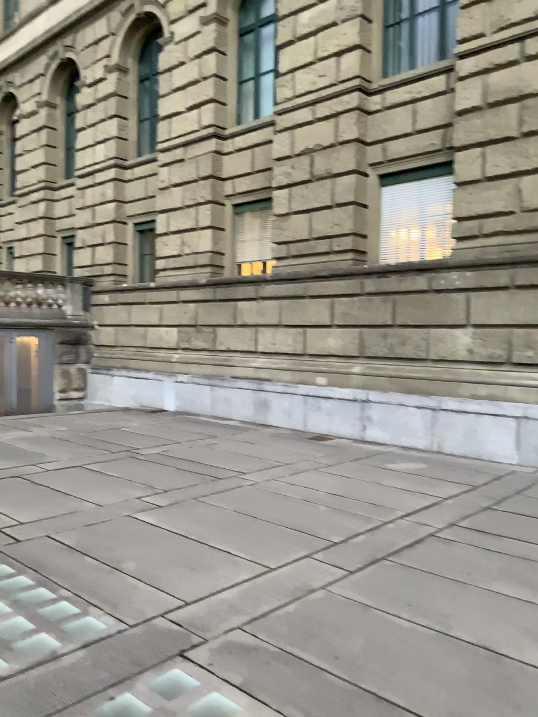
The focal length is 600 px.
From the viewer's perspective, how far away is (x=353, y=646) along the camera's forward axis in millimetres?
3004

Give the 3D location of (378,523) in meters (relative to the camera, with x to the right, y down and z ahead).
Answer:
(0.91, 1.43, 4.92)

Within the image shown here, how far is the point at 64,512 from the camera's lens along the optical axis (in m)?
4.99

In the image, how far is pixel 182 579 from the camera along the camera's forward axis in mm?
3785

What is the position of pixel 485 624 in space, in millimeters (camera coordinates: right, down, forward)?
(1192, 1506, 3271)

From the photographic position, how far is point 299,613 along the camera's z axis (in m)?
3.37

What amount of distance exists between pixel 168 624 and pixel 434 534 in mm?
2373

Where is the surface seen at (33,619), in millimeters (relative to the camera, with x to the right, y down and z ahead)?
(-1261, 1445, 3203)

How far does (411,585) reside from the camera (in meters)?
3.78

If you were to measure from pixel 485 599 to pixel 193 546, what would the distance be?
6.60 feet

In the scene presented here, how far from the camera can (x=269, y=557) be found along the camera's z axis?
13.8 feet

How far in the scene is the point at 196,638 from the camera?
3053 mm

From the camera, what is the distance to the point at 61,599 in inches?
136

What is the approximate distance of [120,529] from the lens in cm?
464
